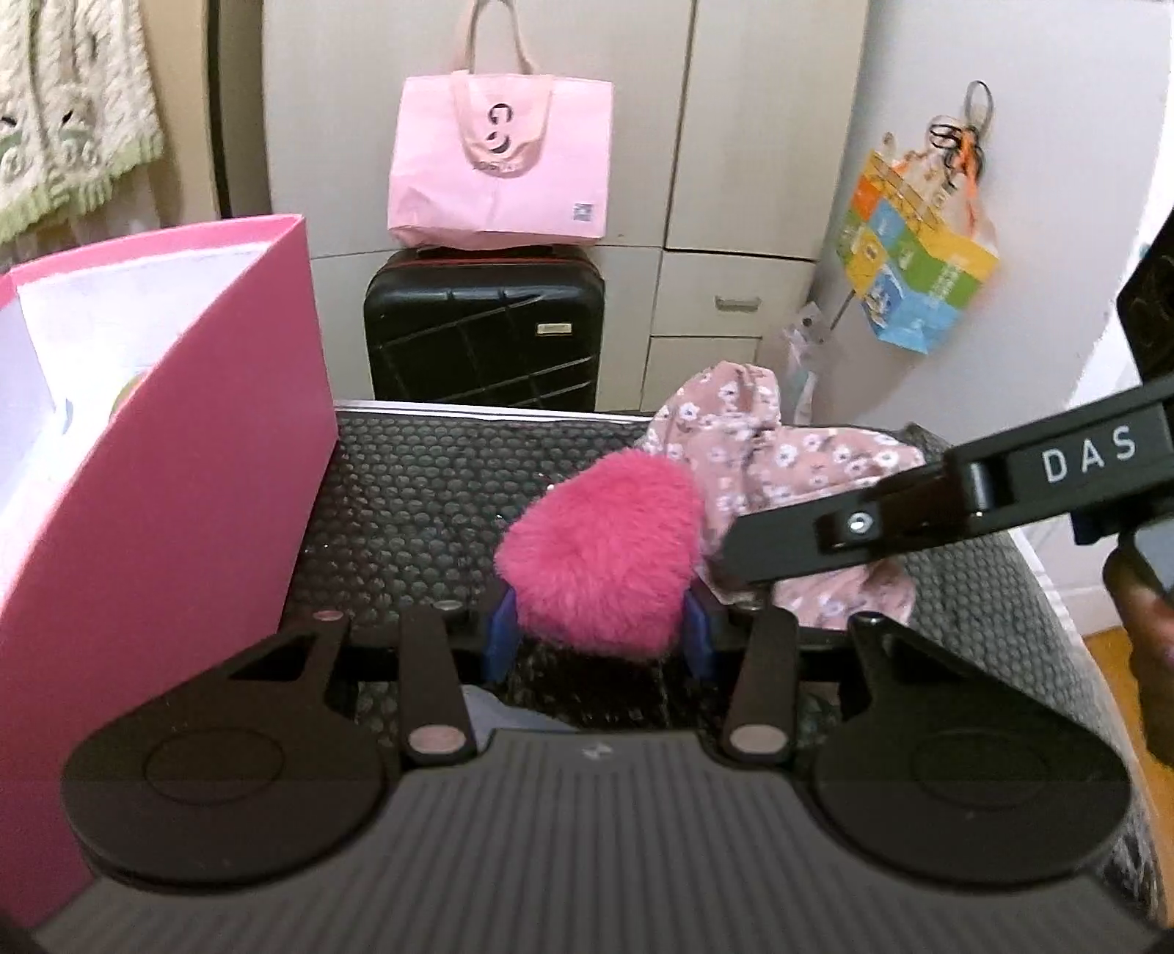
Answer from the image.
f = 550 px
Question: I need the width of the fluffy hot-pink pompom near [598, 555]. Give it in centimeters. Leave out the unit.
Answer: 5.1

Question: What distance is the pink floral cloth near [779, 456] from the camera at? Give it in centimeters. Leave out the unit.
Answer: 14.4

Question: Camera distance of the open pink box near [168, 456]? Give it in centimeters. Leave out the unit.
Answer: 9.9

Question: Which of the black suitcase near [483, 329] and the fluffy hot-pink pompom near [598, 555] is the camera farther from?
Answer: black suitcase

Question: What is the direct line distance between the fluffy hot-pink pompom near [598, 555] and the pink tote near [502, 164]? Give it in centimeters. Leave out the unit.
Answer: 71.3

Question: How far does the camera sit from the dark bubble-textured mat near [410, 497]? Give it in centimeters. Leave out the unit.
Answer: 22.3

